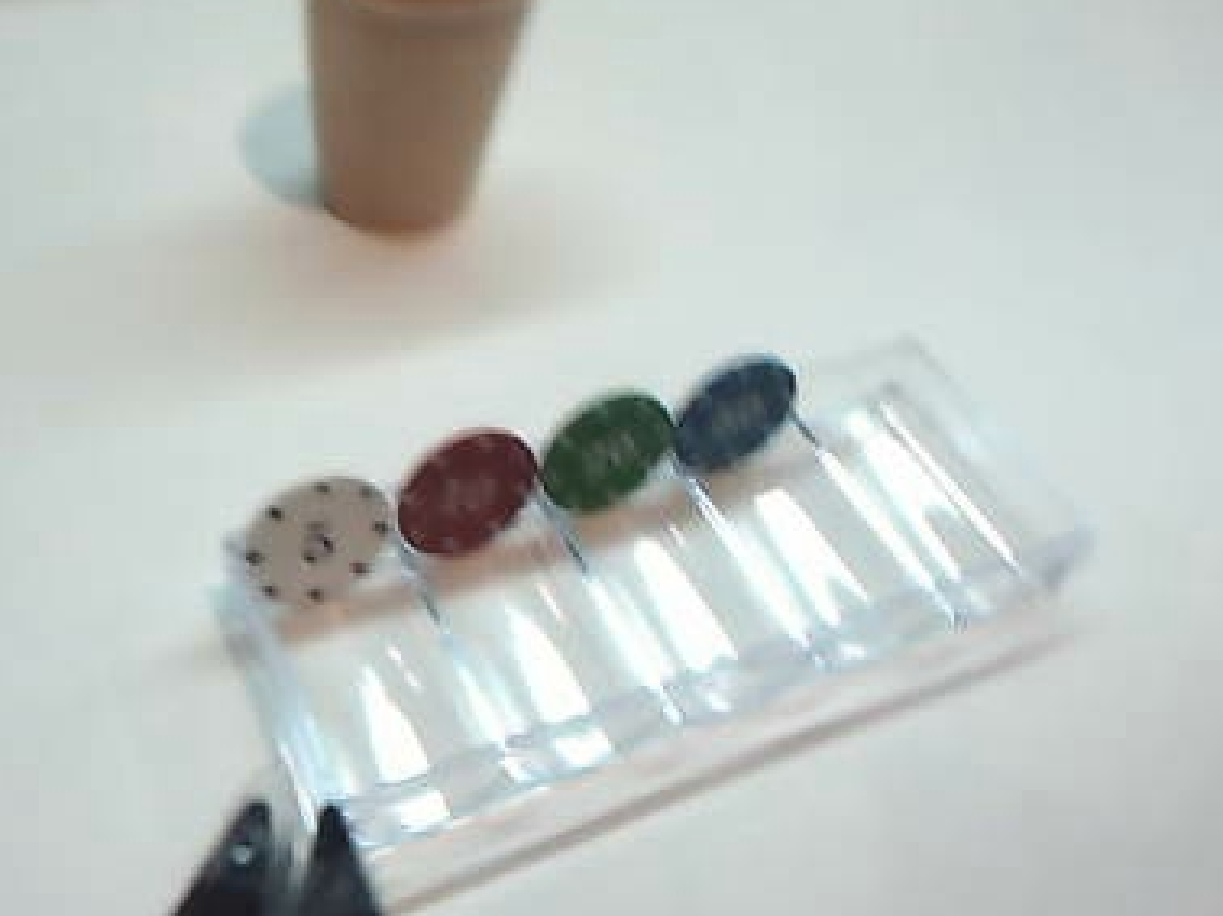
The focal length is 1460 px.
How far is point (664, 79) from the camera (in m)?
0.551
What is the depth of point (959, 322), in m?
0.462
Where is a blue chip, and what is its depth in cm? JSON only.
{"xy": [732, 412], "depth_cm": 39.1}
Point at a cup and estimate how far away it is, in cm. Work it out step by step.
Location: (418, 56)
Edge pixels: (310, 25), (507, 89)
Apparent size = √((507 - 310)² + (89 - 25)²) = 207 px
Real size ≈ 6.1 cm
Distance = focal length · real size / apparent size = 1460 · 6.1 / 207 = 43.0 cm
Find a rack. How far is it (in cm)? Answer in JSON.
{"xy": [661, 613], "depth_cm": 36.7}
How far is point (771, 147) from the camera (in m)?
0.524
